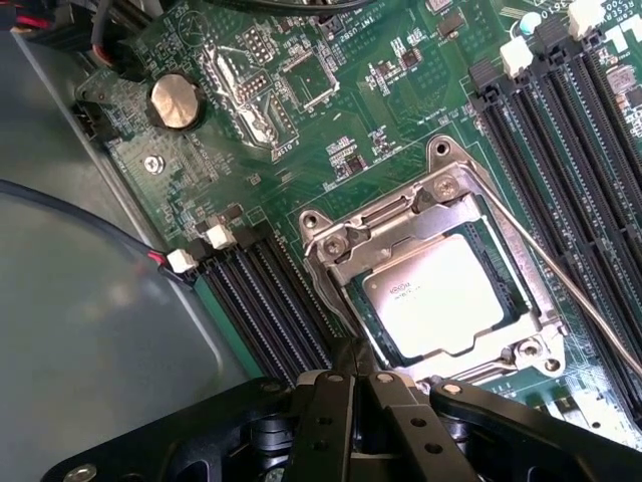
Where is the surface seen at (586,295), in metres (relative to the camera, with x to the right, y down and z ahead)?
(0.093, 0.018, 0.137)

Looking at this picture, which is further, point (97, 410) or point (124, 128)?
point (124, 128)

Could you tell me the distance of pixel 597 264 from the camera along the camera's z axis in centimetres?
13.9

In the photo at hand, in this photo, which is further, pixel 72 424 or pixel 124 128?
pixel 124 128

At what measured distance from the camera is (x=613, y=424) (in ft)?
0.51

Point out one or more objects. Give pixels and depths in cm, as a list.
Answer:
- cpu (441, 295): 14.9 cm
- thin lever rod (572, 291): 13.2 cm
- green motherboard (371, 132): 14.7 cm

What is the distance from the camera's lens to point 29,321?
0.11m

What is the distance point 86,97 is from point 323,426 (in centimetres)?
16.4

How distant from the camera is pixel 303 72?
0.15m

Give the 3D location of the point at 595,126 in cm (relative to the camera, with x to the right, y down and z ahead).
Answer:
(9.2, -4.0, 13.0)

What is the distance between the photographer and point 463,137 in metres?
0.14

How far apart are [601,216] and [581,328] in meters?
0.04

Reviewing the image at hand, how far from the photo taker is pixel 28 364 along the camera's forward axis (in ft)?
0.34

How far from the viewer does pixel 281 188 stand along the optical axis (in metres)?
0.16

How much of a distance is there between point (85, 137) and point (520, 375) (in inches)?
7.98

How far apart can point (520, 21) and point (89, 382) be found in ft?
0.58

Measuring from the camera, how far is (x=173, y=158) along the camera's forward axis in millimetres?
165

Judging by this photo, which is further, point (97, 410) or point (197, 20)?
point (197, 20)
